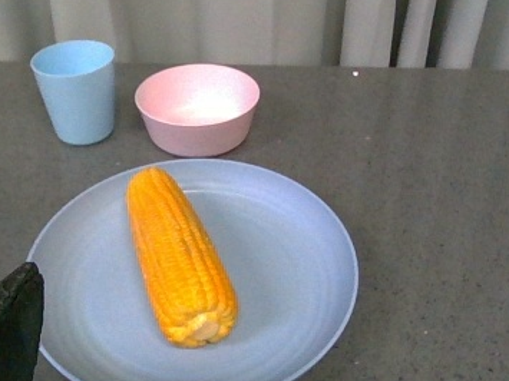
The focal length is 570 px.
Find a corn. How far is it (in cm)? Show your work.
Location: (181, 252)
Edges: (140, 270), (213, 243)
Span in pixels = sqrt((213 - 140)^2 + (270 - 243)^2) = 78 px
Real span ≈ 5.0 cm
Distance from the camera = focal length * real span / span in pixels = 570 * 5.0 / 78 = 36.5 cm
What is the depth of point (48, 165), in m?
0.534
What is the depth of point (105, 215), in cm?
44.7
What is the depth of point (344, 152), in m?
0.550
